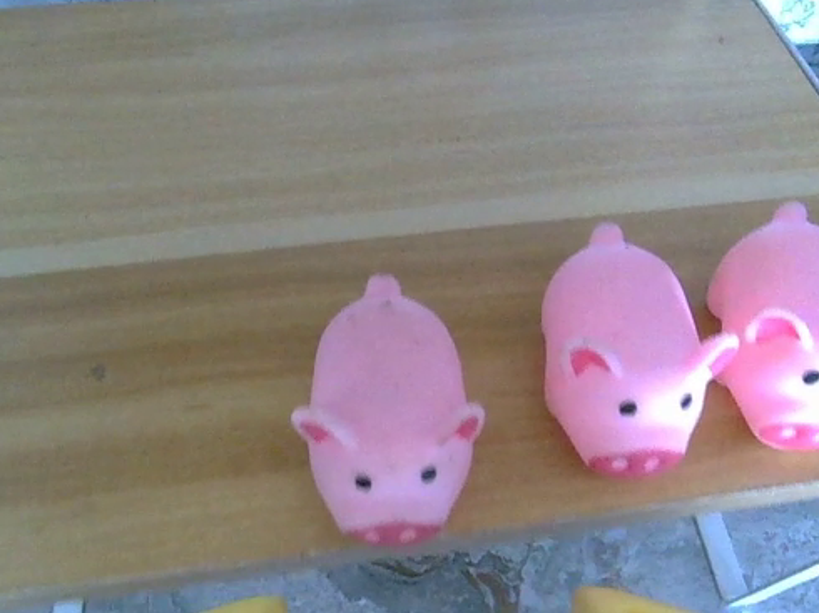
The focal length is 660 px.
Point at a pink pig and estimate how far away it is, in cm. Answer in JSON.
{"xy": [630, 368], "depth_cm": 11.7}
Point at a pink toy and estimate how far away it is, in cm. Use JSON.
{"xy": [791, 288], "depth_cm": 12.8}
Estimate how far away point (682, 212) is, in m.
0.171
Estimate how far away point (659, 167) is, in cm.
18.0
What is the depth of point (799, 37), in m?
0.472
